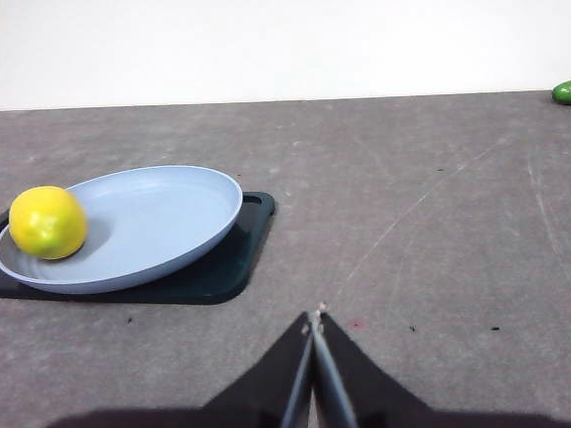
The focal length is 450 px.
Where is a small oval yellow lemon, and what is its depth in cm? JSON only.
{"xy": [48, 220], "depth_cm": 34.5}
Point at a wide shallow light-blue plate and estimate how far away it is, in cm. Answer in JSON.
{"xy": [157, 214], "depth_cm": 42.3}
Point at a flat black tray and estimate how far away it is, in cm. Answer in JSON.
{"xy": [221, 273], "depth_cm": 35.2}
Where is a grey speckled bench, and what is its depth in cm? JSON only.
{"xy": [436, 249], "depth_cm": 36.9}
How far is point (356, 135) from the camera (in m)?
0.599
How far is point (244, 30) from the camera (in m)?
0.700
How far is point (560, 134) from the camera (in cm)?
56.0
